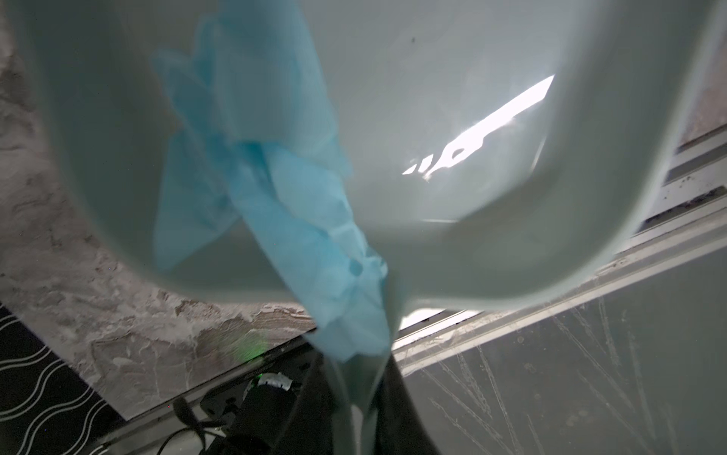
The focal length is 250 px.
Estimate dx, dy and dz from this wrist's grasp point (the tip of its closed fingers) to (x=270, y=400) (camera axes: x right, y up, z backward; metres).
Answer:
(-0.090, -0.130, -0.170)

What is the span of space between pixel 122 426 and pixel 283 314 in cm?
31.6

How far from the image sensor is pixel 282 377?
284 millimetres

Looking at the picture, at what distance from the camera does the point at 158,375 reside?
31.7 centimetres

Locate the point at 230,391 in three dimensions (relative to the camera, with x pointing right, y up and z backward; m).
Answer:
(-0.154, -0.199, -0.307)

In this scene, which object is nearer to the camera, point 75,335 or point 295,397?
point 295,397

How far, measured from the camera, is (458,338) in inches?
9.95

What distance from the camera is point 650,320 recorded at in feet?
0.749

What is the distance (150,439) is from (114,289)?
22.3 cm

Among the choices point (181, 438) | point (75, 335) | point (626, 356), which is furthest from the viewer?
point (181, 438)

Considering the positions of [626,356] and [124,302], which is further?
[124,302]

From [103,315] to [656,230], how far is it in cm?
55.6

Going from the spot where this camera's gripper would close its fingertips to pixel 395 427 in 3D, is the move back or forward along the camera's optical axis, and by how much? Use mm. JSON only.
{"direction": "back", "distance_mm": 44}

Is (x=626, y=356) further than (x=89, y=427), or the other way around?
(x=89, y=427)

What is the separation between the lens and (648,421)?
261mm

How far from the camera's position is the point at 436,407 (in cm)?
28.3

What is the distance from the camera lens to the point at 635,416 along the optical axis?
260mm

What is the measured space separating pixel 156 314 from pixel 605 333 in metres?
0.461

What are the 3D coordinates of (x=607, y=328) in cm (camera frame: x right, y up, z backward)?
(23.0, -9.8, -23.5)

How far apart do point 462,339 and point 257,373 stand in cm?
22.8

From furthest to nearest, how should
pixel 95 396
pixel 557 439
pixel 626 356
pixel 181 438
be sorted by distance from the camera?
pixel 95 396
pixel 181 438
pixel 557 439
pixel 626 356

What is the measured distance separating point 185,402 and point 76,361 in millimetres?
148

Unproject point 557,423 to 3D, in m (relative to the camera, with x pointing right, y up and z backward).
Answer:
(0.215, -0.209, -0.273)

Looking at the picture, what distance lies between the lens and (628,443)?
0.892ft

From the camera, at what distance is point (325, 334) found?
6.7 cm

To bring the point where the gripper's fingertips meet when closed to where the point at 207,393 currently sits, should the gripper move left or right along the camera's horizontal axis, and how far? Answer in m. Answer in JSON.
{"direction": "left", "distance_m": 0.184}

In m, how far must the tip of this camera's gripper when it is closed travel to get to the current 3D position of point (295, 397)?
0.246
